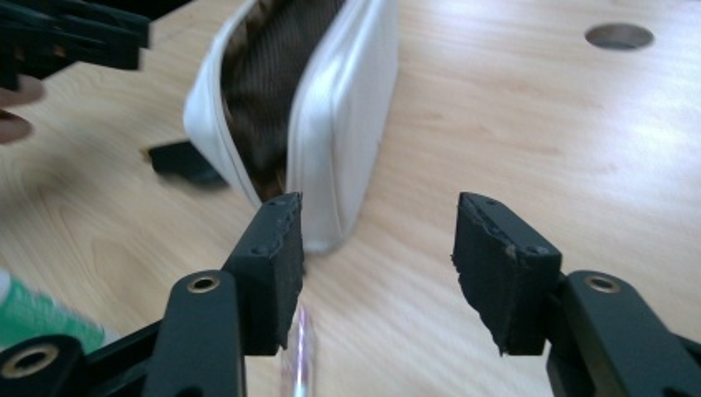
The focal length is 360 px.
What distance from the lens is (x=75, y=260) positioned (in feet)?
0.79

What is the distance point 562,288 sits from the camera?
6.9 centimetres

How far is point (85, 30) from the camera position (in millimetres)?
210

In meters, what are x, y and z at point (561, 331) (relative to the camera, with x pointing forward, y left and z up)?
(0.068, -0.040, -0.025)

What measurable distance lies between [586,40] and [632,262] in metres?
0.23

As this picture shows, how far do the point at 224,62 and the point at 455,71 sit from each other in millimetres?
214

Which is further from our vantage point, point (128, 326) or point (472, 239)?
point (128, 326)

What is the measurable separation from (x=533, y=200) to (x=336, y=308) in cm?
13.1

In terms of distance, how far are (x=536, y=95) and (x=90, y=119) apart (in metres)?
0.42

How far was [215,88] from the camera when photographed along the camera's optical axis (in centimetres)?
16.0

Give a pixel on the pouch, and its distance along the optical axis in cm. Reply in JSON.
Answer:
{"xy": [331, 108], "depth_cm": 14.4}

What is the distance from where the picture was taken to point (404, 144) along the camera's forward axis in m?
0.26

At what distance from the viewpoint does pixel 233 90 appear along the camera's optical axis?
0.572 feet

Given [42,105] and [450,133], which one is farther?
[42,105]

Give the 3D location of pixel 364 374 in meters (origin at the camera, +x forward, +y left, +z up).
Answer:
(0.166, -0.007, -0.082)

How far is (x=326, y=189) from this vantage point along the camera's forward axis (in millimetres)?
166

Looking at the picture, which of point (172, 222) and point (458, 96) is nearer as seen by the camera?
point (172, 222)

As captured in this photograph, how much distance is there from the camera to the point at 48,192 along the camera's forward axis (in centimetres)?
29.6
